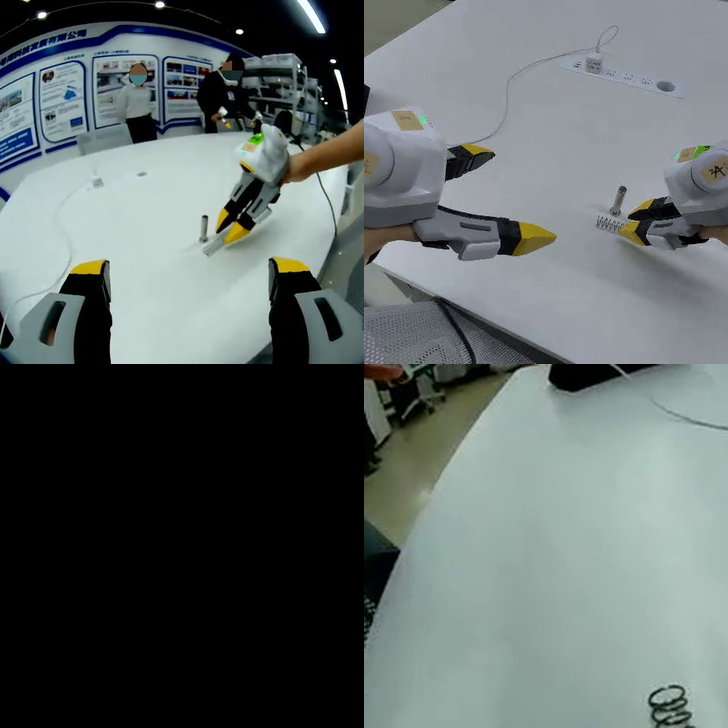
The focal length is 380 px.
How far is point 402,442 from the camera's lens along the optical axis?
10.854ft

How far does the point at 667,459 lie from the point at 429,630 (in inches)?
8.33

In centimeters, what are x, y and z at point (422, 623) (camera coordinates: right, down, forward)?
(-7.9, 4.3, 22.3)

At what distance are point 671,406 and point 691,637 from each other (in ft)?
0.962

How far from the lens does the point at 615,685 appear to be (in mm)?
153

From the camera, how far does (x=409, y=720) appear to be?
17.4cm

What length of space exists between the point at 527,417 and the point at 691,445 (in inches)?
8.52

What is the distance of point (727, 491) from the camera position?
0.233 metres

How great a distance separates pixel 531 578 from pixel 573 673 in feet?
0.232

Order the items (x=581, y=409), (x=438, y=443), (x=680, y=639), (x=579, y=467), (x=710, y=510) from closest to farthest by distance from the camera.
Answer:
(x=680, y=639) → (x=710, y=510) → (x=579, y=467) → (x=581, y=409) → (x=438, y=443)

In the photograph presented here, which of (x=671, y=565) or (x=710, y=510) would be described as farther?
(x=710, y=510)

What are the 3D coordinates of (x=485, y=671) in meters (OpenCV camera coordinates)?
(-0.034, 0.060, 0.182)

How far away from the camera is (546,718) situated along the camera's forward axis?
0.501ft

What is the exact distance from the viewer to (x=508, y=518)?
27.5cm

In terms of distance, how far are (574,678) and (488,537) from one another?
13.3cm

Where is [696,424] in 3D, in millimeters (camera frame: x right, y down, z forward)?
(132, -118, 324)

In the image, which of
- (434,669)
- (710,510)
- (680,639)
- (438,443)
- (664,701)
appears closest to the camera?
(664,701)

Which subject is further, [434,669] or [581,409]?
[581,409]

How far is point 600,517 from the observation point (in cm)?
24.7

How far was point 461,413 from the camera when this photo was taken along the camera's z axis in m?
3.335

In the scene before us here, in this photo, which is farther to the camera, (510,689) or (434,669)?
(434,669)

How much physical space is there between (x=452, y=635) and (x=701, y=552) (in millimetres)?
148

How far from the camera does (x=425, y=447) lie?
2.908m
